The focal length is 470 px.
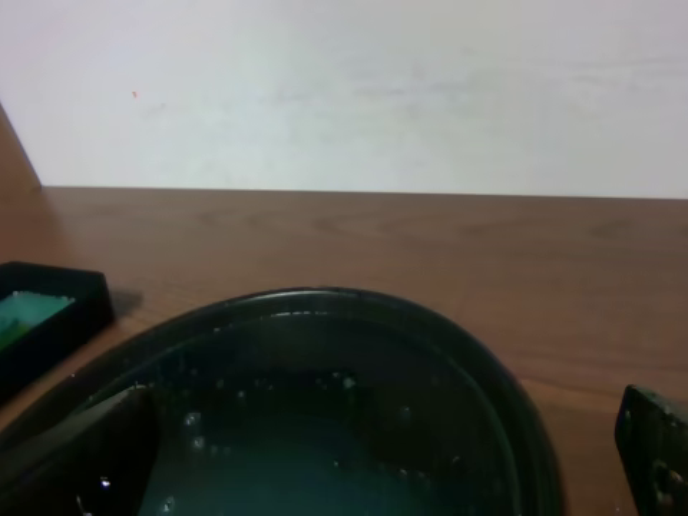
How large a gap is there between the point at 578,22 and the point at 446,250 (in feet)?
0.926

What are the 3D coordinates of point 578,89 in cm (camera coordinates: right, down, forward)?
(26.7, -19.2, 50.8)

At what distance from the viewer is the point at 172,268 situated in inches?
23.30

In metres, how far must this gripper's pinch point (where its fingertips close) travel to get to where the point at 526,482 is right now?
0.201

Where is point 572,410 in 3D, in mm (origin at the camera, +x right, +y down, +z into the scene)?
(149, 100, 292)

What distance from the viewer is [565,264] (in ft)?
1.451

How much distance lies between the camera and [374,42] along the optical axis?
0.581 meters

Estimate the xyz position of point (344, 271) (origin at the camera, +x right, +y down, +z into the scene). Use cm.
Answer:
(0.2, 1.5, 50.7)

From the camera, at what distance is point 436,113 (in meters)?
0.592

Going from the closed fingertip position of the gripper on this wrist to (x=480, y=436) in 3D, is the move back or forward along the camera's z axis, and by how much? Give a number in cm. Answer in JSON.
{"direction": "forward", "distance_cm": 19.1}

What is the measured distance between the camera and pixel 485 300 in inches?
16.34

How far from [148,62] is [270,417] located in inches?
25.60

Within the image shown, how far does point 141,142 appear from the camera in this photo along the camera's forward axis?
859mm

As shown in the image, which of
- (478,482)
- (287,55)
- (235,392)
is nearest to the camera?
(478,482)

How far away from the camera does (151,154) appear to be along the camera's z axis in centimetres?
86.3

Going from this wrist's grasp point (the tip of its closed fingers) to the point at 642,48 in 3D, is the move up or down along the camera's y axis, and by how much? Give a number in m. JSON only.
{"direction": "up", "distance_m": 0.256}

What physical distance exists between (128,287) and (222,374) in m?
0.248

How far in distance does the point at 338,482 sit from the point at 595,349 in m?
0.210

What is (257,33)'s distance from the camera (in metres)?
0.648

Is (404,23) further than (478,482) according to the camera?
Yes

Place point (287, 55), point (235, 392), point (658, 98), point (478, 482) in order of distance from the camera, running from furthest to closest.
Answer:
point (287, 55) → point (658, 98) → point (235, 392) → point (478, 482)

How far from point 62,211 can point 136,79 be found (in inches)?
11.68

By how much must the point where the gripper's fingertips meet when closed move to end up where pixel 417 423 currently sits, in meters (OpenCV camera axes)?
(0.042, 0.075, 0.211)

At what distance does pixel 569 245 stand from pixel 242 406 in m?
0.355

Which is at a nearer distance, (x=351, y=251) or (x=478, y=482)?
(x=478, y=482)

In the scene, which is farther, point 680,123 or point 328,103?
point 328,103

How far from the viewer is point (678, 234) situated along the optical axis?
451 mm
